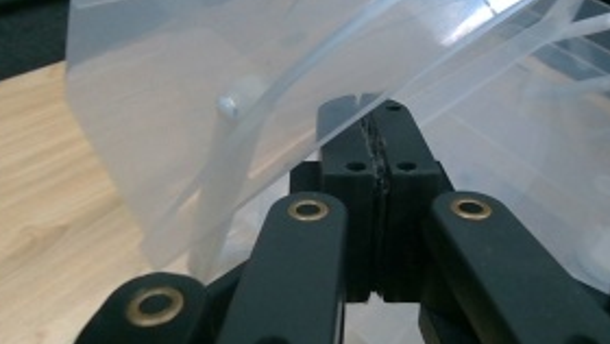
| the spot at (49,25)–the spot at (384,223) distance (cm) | 180.1 |
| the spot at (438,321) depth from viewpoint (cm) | 7.7 |
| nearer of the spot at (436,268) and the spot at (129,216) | spot at (436,268) |
